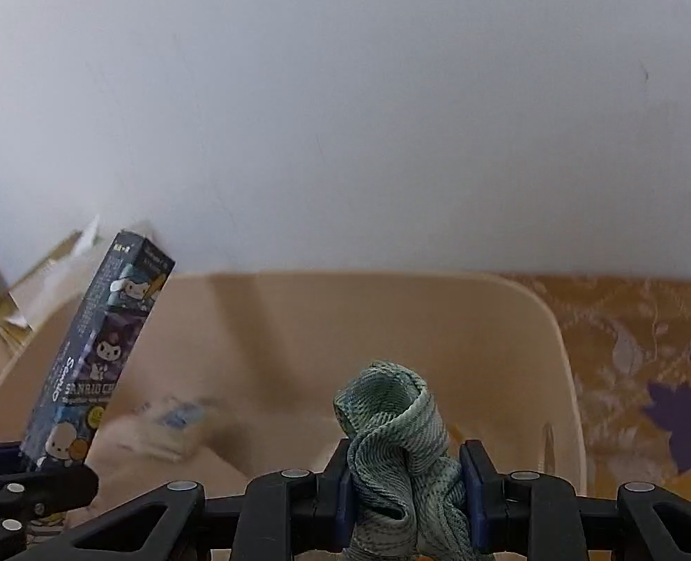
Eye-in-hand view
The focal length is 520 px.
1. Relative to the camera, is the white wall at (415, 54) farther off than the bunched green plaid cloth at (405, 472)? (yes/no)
Yes.
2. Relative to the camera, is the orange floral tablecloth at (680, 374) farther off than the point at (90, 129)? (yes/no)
No.
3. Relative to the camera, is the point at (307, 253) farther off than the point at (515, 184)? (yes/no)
Yes.
